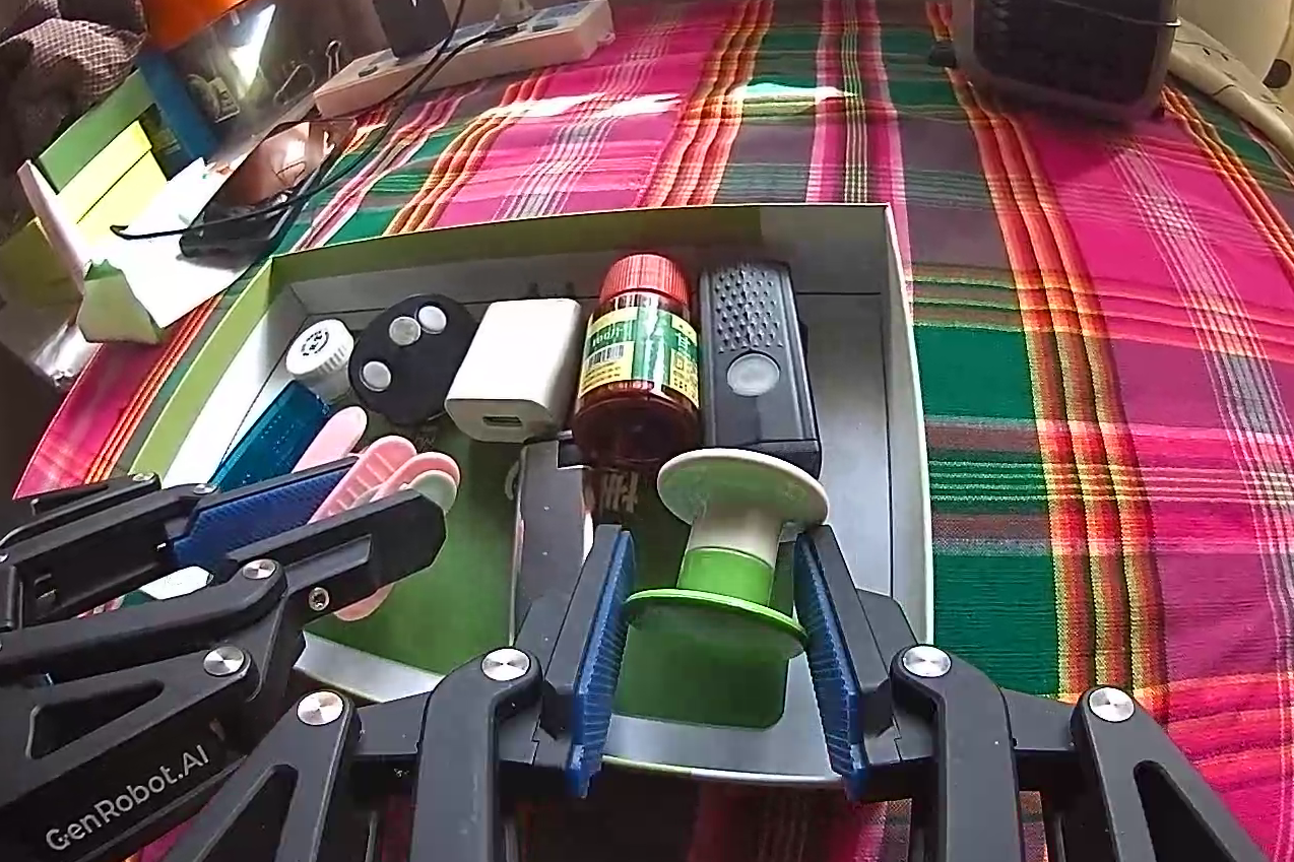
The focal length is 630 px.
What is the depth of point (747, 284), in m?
0.166
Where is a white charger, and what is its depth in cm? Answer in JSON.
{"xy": [516, 378], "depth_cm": 16.2}
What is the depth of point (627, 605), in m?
0.101
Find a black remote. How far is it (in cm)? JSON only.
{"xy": [753, 359], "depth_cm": 15.1}
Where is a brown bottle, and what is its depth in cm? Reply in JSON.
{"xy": [635, 418], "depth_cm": 14.2}
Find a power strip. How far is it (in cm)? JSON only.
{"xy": [561, 34], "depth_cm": 35.7}
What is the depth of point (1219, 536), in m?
0.122
